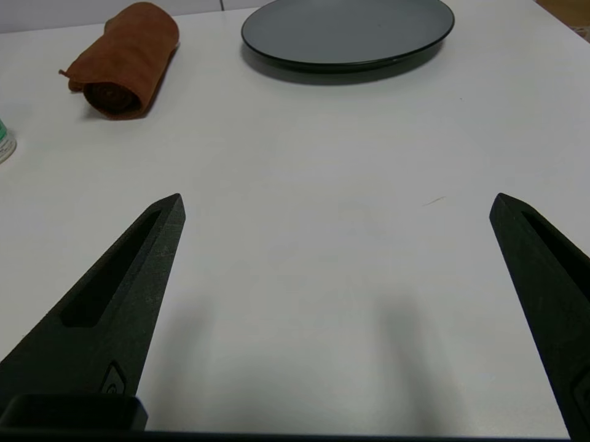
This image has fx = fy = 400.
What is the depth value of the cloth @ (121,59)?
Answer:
roughly 36.0cm
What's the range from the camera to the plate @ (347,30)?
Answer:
roughly 46.4cm
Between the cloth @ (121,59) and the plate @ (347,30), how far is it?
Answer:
roughly 25.2cm
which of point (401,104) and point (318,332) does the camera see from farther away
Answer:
point (401,104)
